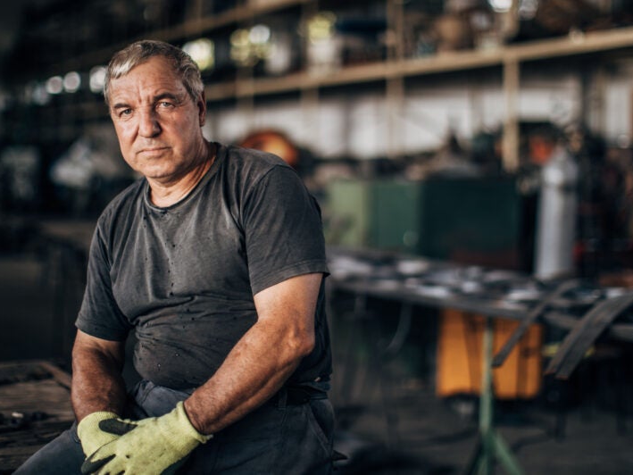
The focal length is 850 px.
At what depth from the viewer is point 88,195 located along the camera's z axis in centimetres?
1228

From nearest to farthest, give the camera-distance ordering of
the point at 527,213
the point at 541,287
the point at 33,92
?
the point at 541,287 < the point at 527,213 < the point at 33,92

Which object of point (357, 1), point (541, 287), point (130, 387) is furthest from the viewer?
point (357, 1)

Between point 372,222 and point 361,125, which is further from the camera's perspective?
point 361,125

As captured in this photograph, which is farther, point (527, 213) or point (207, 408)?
point (527, 213)

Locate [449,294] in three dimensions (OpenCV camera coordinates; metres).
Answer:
(0.61, 0.26, 3.85)

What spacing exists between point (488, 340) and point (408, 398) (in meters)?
2.11

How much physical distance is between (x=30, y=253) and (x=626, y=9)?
11233 mm

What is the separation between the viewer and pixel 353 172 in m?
8.86

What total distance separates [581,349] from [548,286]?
4.45 ft

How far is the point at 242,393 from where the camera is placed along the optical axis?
6.42 feet

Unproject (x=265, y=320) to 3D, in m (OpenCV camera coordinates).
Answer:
(-0.12, 0.20, 1.99)

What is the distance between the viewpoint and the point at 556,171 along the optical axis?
6.35m

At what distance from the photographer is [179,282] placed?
2.20 meters

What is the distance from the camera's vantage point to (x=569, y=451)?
4.87 meters

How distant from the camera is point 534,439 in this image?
5.10 meters

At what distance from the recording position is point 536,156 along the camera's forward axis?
293 inches

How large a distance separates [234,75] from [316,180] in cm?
530

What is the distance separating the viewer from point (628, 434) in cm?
522

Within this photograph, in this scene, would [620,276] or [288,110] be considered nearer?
[620,276]

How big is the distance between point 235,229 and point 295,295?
0.85 feet

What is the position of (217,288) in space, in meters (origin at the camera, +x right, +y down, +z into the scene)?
(-0.25, 0.13, 2.16)

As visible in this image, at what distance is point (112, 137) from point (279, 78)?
34.6 feet
